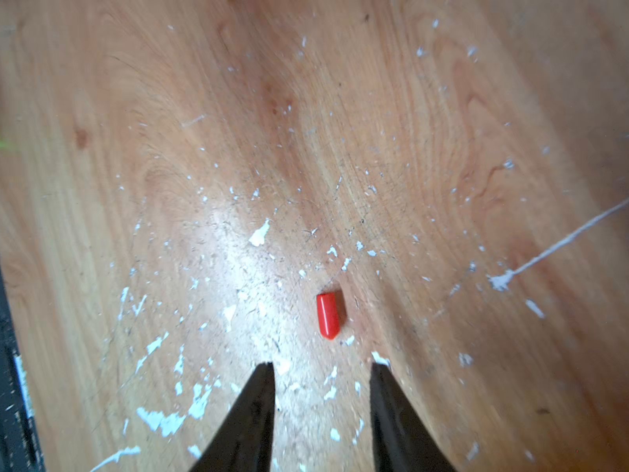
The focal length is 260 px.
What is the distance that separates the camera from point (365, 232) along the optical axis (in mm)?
155

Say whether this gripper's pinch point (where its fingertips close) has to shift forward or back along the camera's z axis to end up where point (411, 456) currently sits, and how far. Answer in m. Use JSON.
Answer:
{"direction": "back", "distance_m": 0.038}

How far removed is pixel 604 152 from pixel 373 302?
138 mm

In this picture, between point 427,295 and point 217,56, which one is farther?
point 217,56

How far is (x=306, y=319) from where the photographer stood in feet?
0.53

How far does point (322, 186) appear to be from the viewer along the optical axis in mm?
164

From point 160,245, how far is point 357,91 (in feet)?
0.55

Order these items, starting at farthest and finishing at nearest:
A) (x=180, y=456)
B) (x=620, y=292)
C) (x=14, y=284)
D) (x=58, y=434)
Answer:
(x=14, y=284) → (x=58, y=434) → (x=180, y=456) → (x=620, y=292)

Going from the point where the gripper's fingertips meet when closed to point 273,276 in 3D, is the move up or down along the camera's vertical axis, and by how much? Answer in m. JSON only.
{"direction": "up", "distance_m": 0.025}

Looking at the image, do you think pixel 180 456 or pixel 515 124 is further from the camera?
pixel 180 456

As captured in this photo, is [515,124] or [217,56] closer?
[515,124]

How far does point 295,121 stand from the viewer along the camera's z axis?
171 mm

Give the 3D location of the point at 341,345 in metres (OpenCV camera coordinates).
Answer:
(0.016, 0.060, 0.156)

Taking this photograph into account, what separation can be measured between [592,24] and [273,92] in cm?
18.0

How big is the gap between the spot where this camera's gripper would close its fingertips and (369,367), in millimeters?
64

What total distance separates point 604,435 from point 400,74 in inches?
7.93

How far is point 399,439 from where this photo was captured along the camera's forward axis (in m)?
0.06

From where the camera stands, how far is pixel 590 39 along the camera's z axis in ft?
0.42

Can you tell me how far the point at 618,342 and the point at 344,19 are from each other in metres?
0.22

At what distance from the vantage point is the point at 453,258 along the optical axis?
14.2 centimetres

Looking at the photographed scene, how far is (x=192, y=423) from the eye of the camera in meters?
0.18

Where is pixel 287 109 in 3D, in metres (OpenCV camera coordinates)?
(-0.017, -0.077, 0.173)

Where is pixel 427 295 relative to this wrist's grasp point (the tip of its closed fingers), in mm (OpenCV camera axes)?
(57, -18, 48)

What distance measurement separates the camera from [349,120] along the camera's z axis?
161 millimetres

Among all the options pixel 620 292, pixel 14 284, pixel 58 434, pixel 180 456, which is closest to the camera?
pixel 620 292

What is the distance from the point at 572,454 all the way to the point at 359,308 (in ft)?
0.39

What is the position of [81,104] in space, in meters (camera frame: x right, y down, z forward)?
(-0.189, -0.100, 0.224)
